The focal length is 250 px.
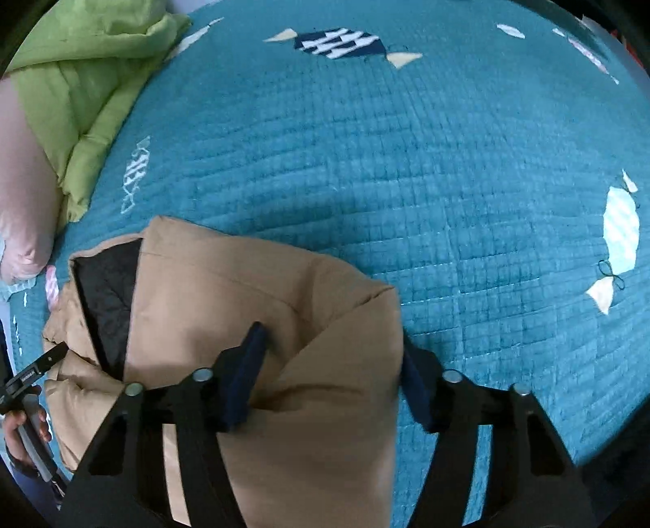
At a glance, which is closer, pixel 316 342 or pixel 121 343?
pixel 316 342

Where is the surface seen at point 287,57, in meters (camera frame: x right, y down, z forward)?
(-0.038, -0.212, 0.192)

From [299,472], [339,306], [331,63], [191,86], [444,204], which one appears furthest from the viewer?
[191,86]

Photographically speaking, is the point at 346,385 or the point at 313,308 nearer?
the point at 346,385

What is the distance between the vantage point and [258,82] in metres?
0.191

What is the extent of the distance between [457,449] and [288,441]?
0.198ft

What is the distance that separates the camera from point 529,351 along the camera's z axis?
0.372ft

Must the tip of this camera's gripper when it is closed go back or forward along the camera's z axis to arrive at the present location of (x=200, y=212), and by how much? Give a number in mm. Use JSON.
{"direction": "forward", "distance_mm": 45}

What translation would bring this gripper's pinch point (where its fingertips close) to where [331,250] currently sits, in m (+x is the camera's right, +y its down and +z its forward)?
(0.003, -0.045, 0.020)

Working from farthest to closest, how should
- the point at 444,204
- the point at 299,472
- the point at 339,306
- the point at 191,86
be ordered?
the point at 191,86 > the point at 444,204 > the point at 339,306 > the point at 299,472

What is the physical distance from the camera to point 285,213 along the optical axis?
160 mm

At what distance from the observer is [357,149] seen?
0.517 feet

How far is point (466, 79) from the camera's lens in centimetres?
15.2

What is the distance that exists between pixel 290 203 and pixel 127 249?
14.6 centimetres

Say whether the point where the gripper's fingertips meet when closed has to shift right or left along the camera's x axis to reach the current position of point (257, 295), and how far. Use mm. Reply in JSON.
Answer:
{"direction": "left", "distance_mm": 36}

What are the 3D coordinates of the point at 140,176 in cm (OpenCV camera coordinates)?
(-19.5, -9.4, 20.2)

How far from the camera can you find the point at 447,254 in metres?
0.136

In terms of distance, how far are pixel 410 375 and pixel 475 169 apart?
0.452 ft

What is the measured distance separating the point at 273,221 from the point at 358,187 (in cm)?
5.8

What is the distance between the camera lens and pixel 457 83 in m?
0.153

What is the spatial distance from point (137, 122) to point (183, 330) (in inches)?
12.10

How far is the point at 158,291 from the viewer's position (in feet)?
0.480

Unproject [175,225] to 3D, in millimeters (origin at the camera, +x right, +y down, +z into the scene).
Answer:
(-107, -28, 155)

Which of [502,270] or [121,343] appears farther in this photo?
[121,343]

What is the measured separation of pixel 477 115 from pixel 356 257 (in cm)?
15.2

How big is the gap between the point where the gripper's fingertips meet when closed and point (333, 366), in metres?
0.036

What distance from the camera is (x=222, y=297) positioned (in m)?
0.130
